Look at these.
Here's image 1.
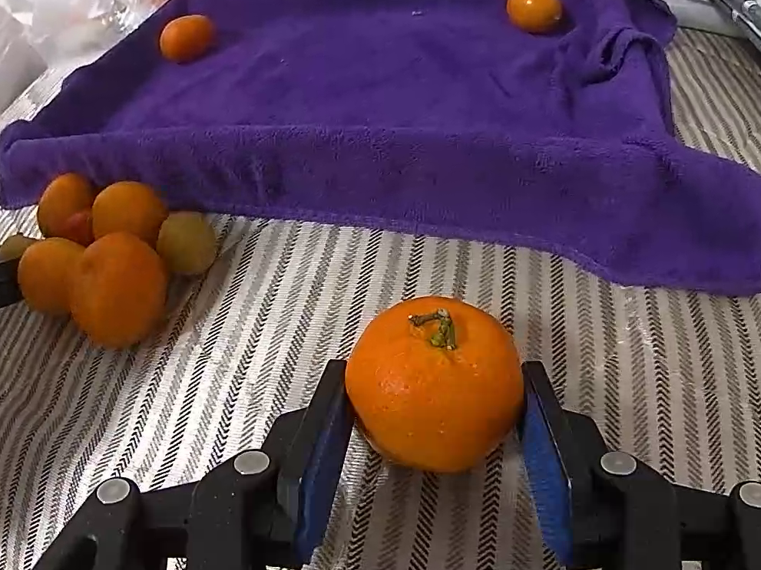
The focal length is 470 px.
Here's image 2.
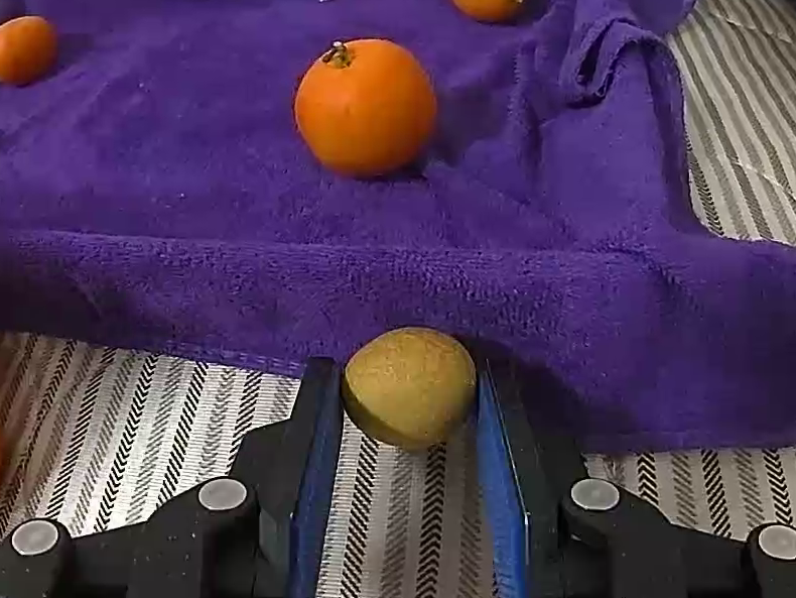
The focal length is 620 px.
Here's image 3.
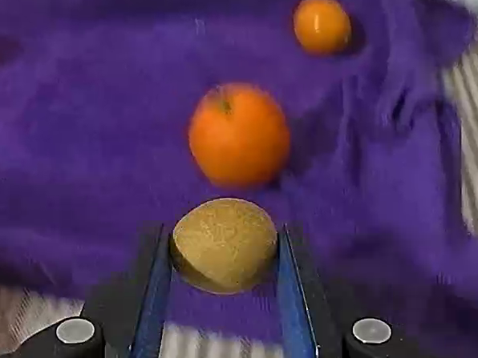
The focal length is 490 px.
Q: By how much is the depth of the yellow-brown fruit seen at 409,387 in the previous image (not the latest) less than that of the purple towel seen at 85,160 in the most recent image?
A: 132 millimeters.
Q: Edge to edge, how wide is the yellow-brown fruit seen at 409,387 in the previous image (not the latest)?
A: 24 millimeters.
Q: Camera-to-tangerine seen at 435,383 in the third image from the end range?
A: 95 millimeters.
